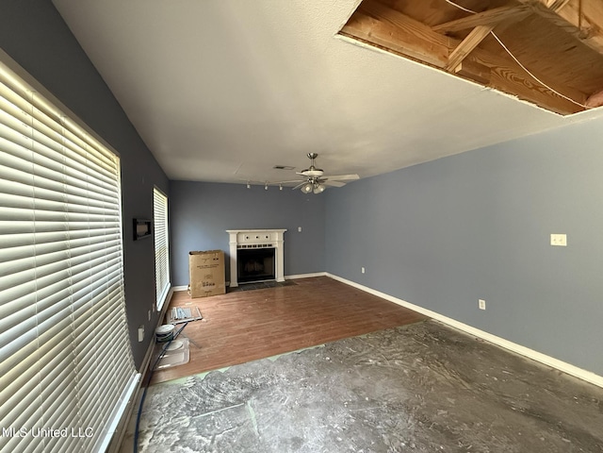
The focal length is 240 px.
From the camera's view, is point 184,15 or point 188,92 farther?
point 188,92

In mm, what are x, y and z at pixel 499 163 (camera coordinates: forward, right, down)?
(2871, 2412, -762)

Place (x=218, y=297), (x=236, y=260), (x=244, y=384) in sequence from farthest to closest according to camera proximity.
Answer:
(x=236, y=260) → (x=218, y=297) → (x=244, y=384)

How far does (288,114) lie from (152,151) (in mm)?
2125

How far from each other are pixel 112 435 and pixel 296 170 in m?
3.81

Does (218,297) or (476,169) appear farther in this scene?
(218,297)

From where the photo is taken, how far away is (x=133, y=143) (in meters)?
2.32

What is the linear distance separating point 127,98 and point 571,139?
4055 millimetres

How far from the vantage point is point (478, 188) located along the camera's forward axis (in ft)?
10.1

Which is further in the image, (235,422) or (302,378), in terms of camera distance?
(302,378)

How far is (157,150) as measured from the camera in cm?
311

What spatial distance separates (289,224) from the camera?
244 inches

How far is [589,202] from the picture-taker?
2.23 meters

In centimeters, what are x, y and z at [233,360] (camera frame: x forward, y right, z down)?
(252, -73, 143)

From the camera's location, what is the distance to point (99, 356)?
145 cm

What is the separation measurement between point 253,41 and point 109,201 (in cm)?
149

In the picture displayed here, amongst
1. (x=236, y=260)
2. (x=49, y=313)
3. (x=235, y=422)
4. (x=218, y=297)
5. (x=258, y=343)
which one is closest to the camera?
(x=49, y=313)

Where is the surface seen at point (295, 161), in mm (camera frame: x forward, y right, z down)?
(3744, -97, -1023)

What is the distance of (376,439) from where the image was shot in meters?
1.62

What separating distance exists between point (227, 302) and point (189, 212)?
2220 mm

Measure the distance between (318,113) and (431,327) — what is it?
10.4ft

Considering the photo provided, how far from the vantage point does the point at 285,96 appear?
1.82 m

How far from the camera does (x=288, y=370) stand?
235cm
